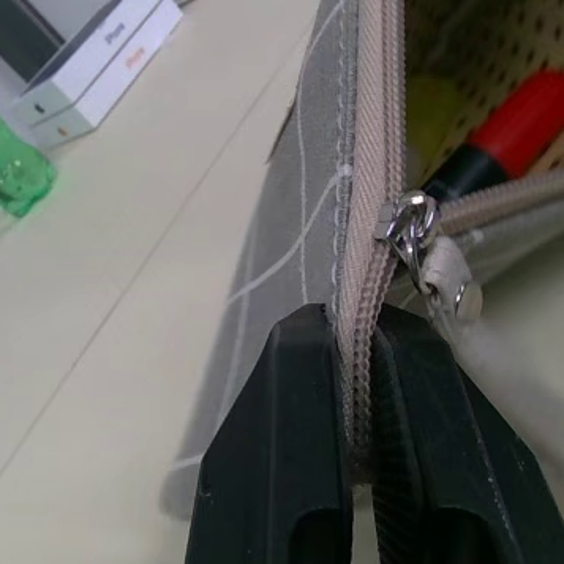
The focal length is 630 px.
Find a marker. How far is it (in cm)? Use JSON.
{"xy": [498, 154], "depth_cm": 16.7}
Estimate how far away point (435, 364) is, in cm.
7.3
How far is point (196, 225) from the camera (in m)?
0.305
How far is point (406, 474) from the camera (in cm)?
6.4
